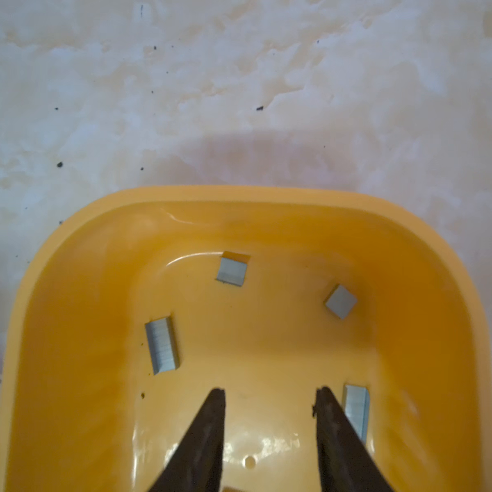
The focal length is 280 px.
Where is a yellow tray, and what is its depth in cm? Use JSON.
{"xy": [94, 422], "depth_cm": 13.1}
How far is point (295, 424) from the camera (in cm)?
15.0
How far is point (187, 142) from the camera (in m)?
0.169
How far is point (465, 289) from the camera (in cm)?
9.2
